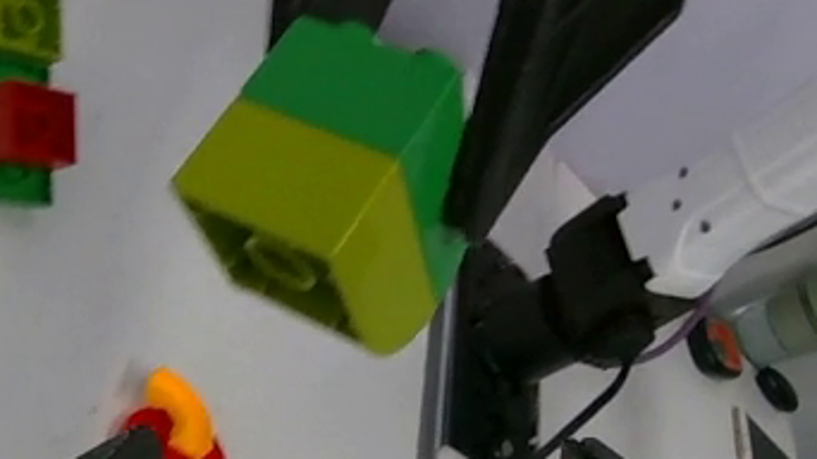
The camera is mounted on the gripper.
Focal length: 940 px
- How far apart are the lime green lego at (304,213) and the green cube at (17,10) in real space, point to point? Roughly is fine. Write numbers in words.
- Three hundred thirty millimetres
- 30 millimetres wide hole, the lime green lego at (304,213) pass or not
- No
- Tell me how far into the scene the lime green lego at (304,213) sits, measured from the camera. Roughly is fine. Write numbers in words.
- One hundred thirty-eight millimetres
